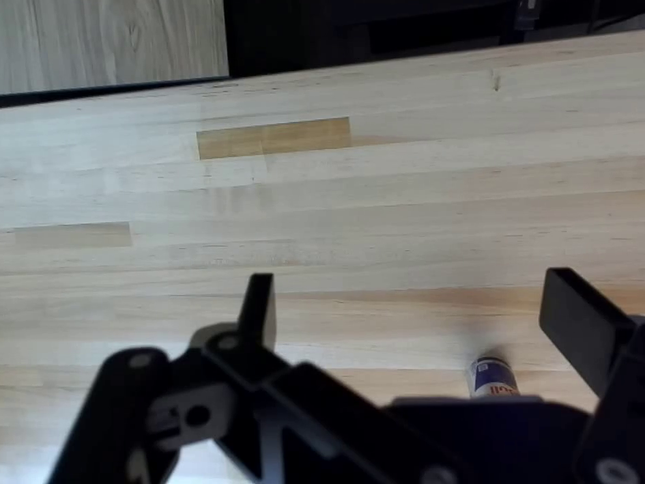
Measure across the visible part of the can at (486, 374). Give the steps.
Actual size ~ 4.8 cm
Opposite edges: (468, 376), (513, 373)
Size in the image = sqrt((513 - 468)**2 + (376 - 373)**2) = 45 px
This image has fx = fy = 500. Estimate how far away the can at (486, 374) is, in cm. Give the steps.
Depth = focal length * actual size / size in the image = 500 * 4.8 / 45 = 53.3 cm
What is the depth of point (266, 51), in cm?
61.9
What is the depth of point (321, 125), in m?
0.575
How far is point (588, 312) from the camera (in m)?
0.131
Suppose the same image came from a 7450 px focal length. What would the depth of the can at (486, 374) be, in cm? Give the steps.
Depth = focal length * actual size / size in the image = 7450 * 4.8 / 45 = 794.7 cm
